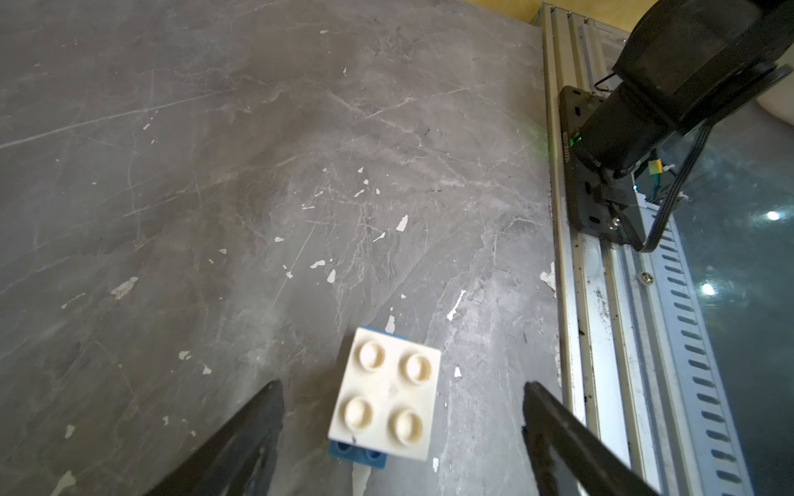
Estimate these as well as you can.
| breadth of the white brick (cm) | 3 |
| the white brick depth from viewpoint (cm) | 9 |
